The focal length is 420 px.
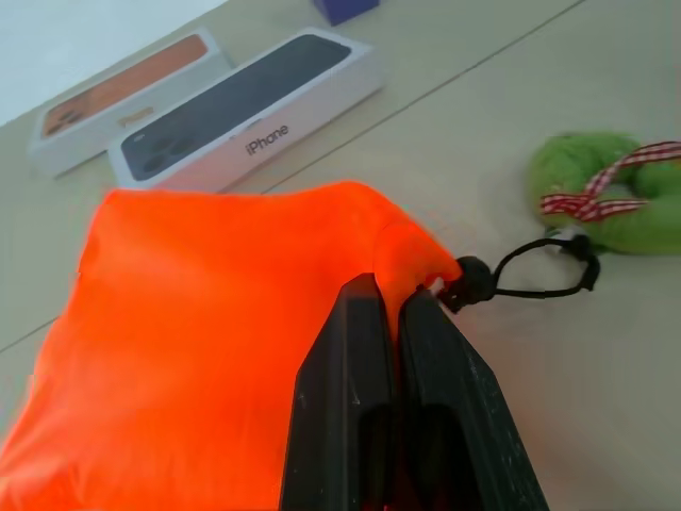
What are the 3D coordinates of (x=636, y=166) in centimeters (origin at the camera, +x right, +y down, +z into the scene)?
(11.2, -3.4, 15.6)

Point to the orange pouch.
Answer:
(202, 319)

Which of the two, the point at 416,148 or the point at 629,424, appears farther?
the point at 416,148

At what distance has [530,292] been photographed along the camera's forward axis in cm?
15.1

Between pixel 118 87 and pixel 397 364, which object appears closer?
pixel 397 364

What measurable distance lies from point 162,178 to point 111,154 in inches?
2.88

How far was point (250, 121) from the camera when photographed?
24.9 cm

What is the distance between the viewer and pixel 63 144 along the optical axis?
342 millimetres

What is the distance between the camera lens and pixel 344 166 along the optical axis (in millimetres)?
238

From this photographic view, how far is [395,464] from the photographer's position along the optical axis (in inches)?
2.61

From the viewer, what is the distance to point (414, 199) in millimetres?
203

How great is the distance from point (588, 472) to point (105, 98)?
1.364 ft

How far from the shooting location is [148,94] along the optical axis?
0.344 m

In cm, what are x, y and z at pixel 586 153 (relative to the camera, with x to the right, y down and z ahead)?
(9.8, -4.1, 16.6)

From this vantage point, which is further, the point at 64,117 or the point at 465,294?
the point at 64,117

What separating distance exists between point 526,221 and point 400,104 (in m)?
0.124

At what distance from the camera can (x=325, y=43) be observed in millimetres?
289

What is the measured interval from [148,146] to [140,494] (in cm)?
21.5
